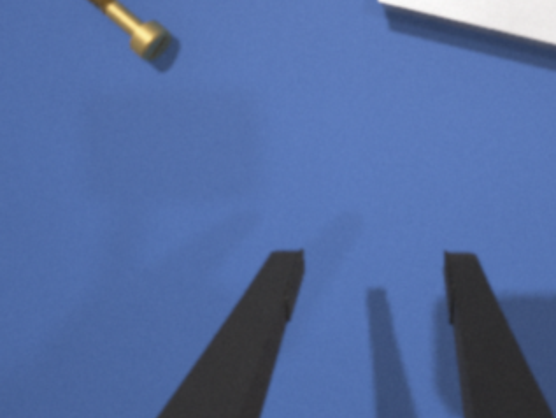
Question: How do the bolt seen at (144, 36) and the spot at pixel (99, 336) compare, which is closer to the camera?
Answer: The bolt seen at (144, 36).

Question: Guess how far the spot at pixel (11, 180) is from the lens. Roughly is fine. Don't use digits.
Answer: Two hundred fifty-four millimetres.

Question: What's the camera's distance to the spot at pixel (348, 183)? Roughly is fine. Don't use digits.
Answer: Two hundred ten millimetres.

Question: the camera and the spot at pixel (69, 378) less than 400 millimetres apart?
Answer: Yes.

